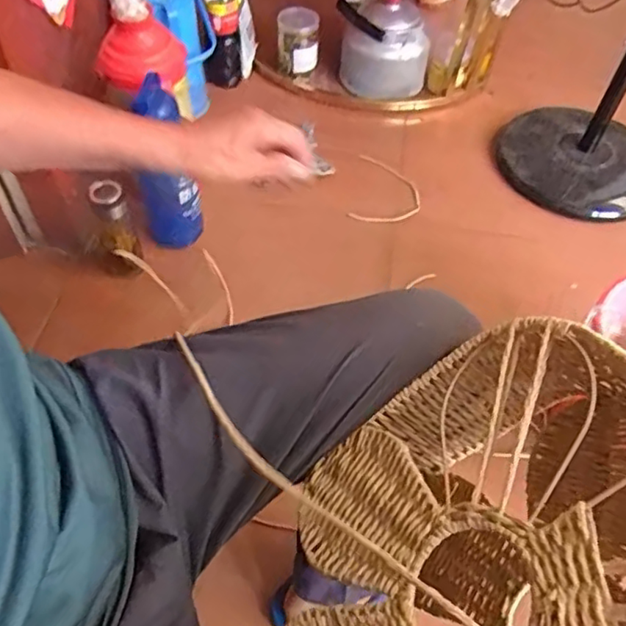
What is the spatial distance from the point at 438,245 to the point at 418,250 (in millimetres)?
39

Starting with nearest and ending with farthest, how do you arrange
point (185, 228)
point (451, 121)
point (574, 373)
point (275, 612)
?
point (574, 373), point (275, 612), point (185, 228), point (451, 121)

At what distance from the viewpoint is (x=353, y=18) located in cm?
130.1

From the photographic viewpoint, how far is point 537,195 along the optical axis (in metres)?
1.258

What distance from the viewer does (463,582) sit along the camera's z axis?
1.548ft

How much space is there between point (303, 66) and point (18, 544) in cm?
127.4

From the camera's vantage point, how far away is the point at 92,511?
36.9 cm

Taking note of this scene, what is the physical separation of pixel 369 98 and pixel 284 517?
98.3 cm

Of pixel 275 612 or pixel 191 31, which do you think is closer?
pixel 275 612

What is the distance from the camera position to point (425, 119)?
1384 millimetres

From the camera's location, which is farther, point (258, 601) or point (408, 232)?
point (408, 232)

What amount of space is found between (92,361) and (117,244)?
570 millimetres

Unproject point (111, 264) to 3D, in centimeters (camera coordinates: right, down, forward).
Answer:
(-36.0, -8.6, 105.0)

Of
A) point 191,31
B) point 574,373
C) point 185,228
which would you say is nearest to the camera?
point 574,373

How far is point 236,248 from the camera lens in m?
1.213

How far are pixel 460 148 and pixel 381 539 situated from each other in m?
1.133

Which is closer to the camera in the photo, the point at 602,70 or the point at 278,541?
the point at 278,541

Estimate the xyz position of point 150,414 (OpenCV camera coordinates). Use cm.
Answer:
(-12.7, 7.9, 45.8)

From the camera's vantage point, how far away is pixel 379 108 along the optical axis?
1389mm

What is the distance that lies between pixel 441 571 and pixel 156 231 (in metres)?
0.806

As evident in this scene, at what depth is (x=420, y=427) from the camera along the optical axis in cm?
49.5

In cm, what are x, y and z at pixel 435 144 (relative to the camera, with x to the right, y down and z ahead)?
(28.2, -38.9, 136.4)

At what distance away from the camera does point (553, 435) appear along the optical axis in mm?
478
